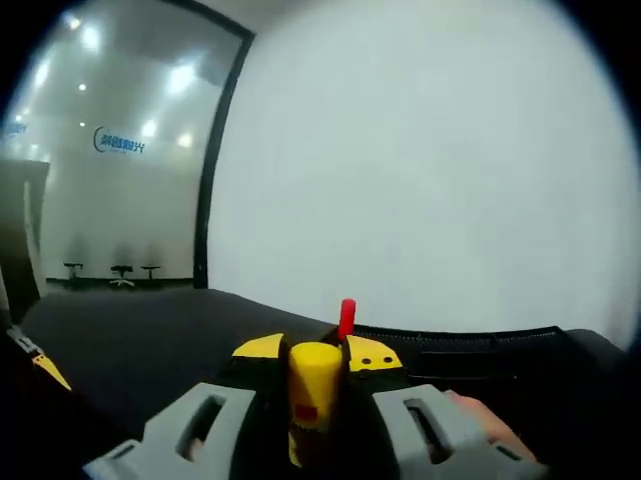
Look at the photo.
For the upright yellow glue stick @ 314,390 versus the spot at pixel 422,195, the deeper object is the spot at pixel 422,195.
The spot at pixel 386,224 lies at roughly 16.2in from the camera.
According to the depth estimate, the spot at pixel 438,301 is 13.6in from the camera.
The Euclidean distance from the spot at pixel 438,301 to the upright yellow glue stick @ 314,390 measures 13.7in.
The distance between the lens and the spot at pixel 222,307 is 20.2in.
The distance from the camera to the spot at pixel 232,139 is 29.0in.
